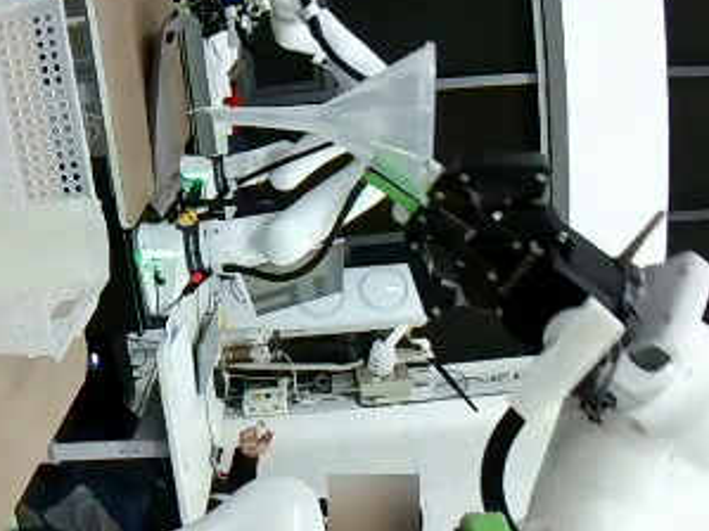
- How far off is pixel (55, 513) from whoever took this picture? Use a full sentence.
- Along the camera's viewing axis, pixel (55, 513) is 261 cm out.
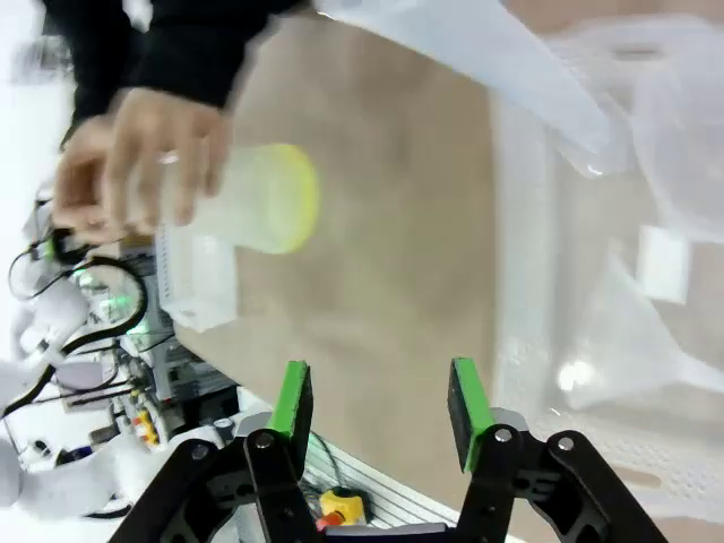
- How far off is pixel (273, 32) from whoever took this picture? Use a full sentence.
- Along the camera's viewing axis, pixel (273, 32) is 52 cm out.
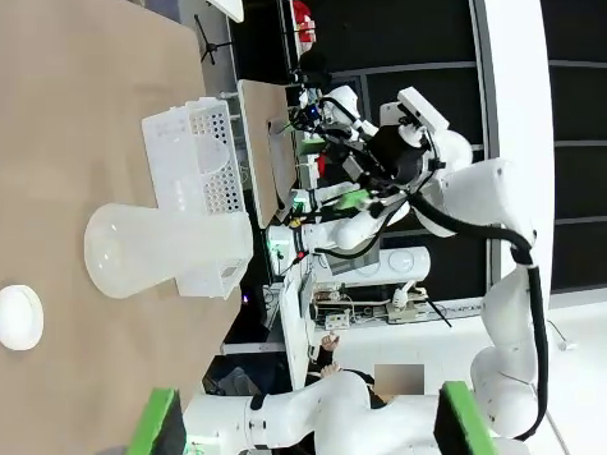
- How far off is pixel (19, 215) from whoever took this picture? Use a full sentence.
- Along the camera's viewing axis, pixel (19, 215) is 34 cm out.
